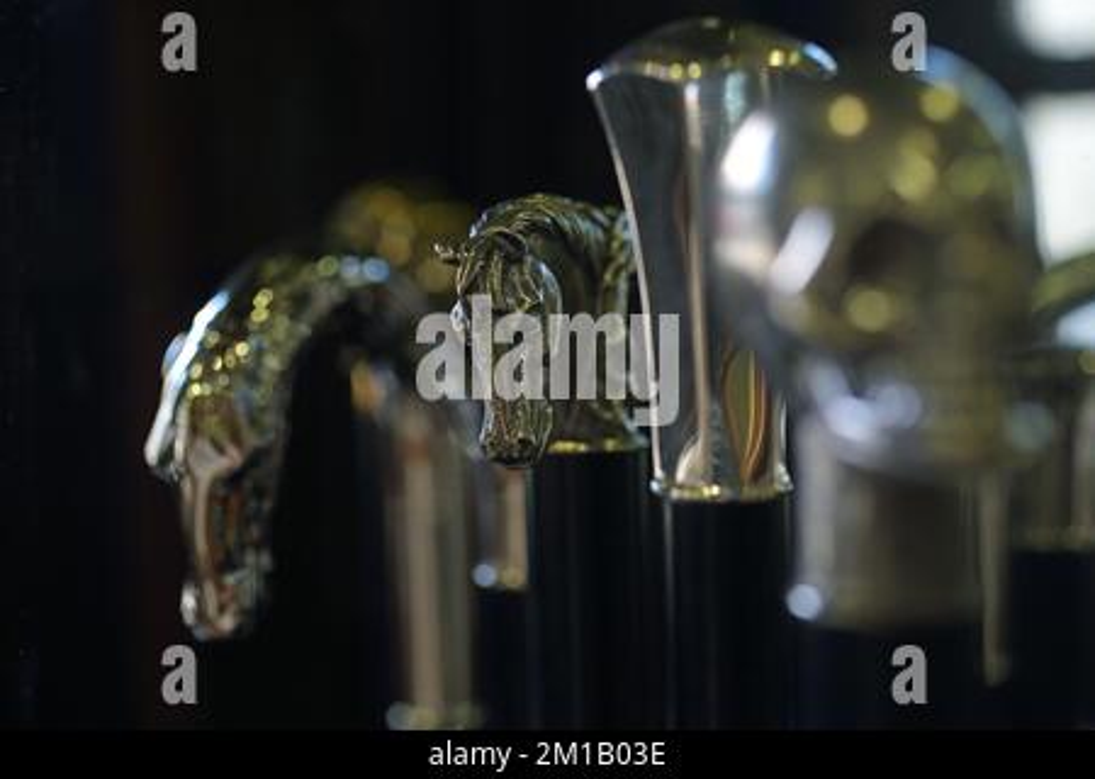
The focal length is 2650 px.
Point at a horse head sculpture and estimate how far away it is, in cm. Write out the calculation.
Position in the image: (543, 288)
Endpoints: (538, 195), (556, 451)
Apparent size = sqrt((556 - 538)^2 + (451 - 195)^2) = 257 px
Actual size: about 4.1 cm
Distance = focal length * actual size / apparent size = 2650 * 4.1 / 257 = 42.3 cm
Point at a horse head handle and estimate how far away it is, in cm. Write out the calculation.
Position in the image: (244, 422)
Endpoints: (186, 621), (288, 256)
Apparent size = sqrt((288 - 186)^2 + (621 - 256)^2) = 379 px
Actual size: about 6.7 cm
Distance = focal length * actual size / apparent size = 2650 * 6.7 / 379 = 46.8 cm
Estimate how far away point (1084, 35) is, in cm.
50.4
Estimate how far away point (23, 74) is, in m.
0.48
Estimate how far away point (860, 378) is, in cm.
34.2
